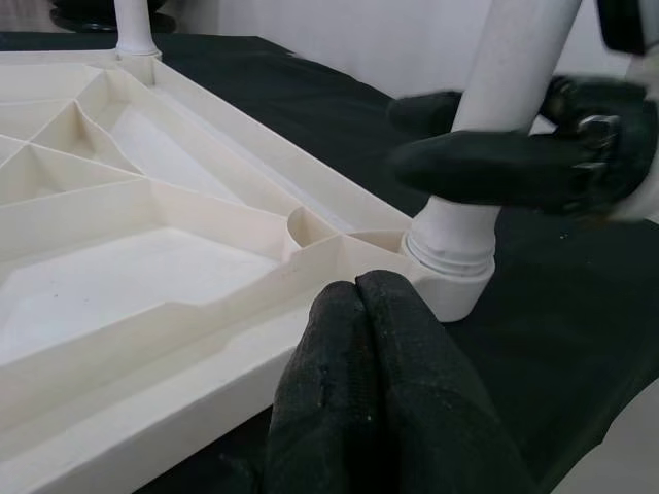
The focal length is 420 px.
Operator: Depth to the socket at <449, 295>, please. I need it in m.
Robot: 0.207 m
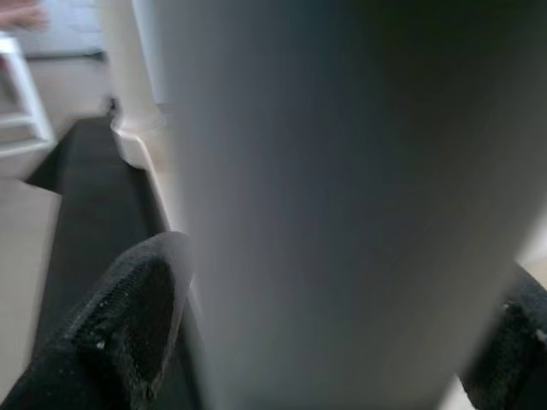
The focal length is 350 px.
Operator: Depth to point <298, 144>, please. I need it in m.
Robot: 0.072 m
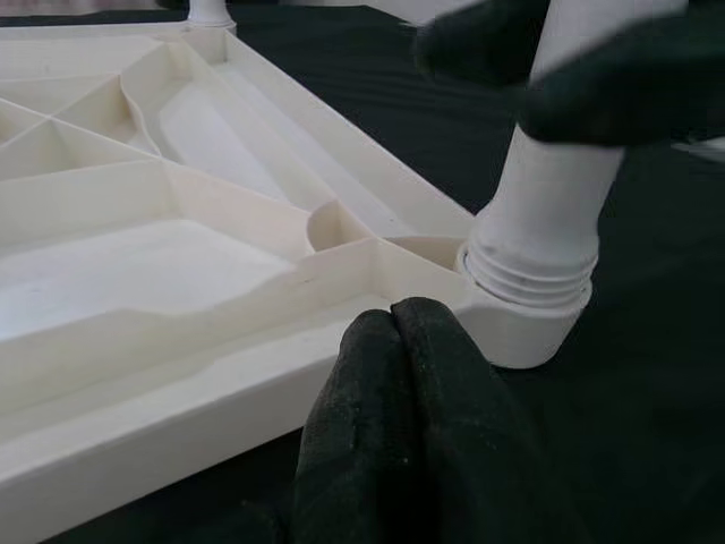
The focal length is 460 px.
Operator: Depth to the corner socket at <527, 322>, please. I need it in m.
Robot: 0.163 m
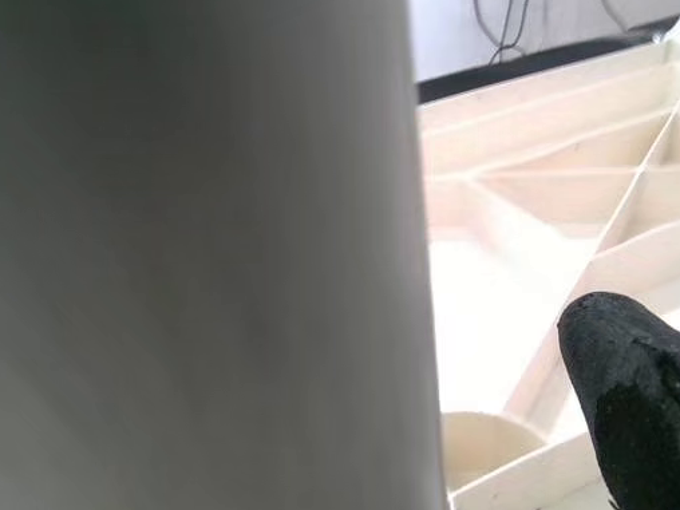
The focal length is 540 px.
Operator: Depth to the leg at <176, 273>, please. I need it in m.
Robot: 0.045 m
